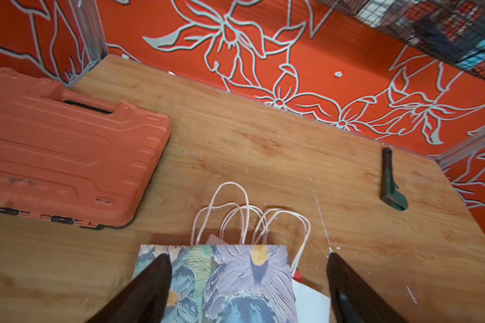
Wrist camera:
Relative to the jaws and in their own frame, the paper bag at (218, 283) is 3.9 centimeters left, 16.2 centimeters down and 8.5 centimeters forward.
